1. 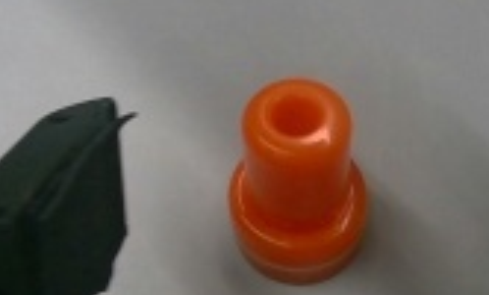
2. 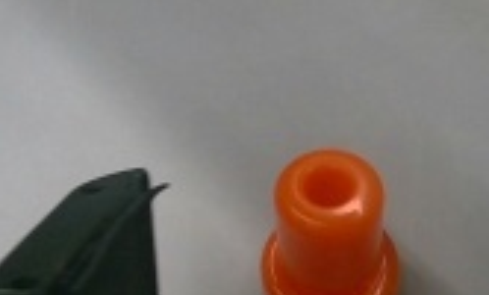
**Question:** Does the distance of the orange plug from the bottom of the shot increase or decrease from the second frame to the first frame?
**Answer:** Increase

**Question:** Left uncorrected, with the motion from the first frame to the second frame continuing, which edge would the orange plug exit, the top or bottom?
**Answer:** Bottom

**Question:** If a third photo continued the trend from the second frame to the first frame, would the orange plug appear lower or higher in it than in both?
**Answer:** Higher

